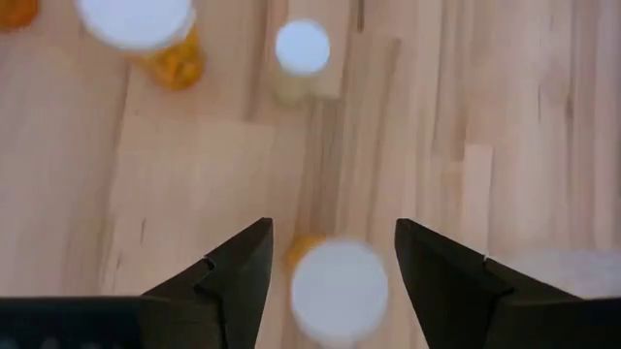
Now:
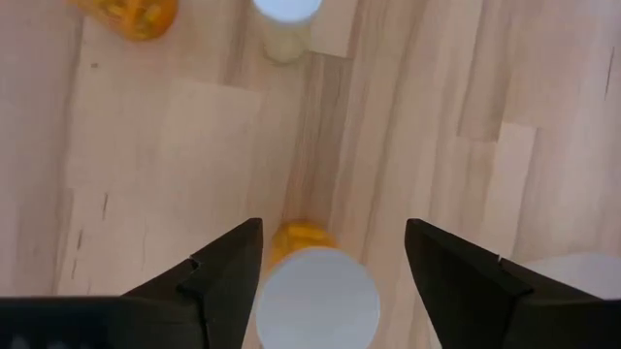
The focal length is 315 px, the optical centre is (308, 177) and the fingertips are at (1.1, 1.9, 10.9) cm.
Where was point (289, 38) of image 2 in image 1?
[299, 85]
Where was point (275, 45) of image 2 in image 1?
[287, 91]
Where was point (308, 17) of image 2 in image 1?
[319, 71]
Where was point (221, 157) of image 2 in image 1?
[242, 182]
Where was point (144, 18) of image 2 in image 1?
[182, 73]
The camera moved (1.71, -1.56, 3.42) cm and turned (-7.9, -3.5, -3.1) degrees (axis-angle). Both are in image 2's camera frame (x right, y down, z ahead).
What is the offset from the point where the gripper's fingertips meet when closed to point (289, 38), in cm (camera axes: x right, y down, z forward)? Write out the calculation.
Same point in image 1: (299, 85)
Lens distortion: small
With the camera's turn undone = (299, 85) rotated by (7.9, 3.5, 3.1) degrees = (325, 36)
Parallax in x = 325 − 289 = 36 px
Pixels from centre = 325 − 308 = 17 px
Depth = (focal length × move right − pixels from centre × move ahead) ÷ parallax = (315 × 1.71 − 17 × 3.42) ÷ 36 = (538.65 − 58.14) ÷ 36 = 480.51 ÷ 36 = 13.3 cm
Right of the camera = (x − centre x) × depth ÷ focal length = (289 − 308) × 13.3 ÷ 315 = -0.8 cm
Down from the camera = (y − centre y) × depth ÷ focal length = (38 − 177) × 13.3 ÷ 315 = -5.9 cm
From the fingertips = (right, down, depth) − fingertips = (-0.8, -5.9, 13.3) − (1.1, 1.9, 10.9) = (-1.9, -7.8, 2.4) cm
Is that point where the fingertips would close? no
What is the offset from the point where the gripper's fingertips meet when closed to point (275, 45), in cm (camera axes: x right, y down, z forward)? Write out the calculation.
Same point in image 1: (287, 91)
Lens distortion: small
With the camera's turn undone = (287, 91) rotated by (7.9, 3.5, 3.1) degrees = (312, 42)
Parallax in x = 312 − 275 = 37 px
Pixels from centre = 312 − 308 = 4 px
Depth = (focal length × move right − pixels from centre × move ahead) ÷ parallax = (315 × 1.71 − 4 × 3.42) ÷ 37 = (538.65 − 13.68) ÷ 37 = 524.97 ÷ 37 = 14.2 cm
Right of the camera = (x − centre x) × depth ÷ focal length = (275 − 308) × 14.2 ÷ 315 = -1.5 cm
Down from the camera = (y − centre y) × depth ÷ focal length = (45 − 177) × 14.2 ÷ 315 = -6.0 cm
From the fingertips = (right, down, depth) − fingertips = (-1.5, -6.0, 14.2) − (1.1, 1.9, 10.9) = (-2.6, -7.9, 3.3) cm
Is that point where the fingertips would close? no
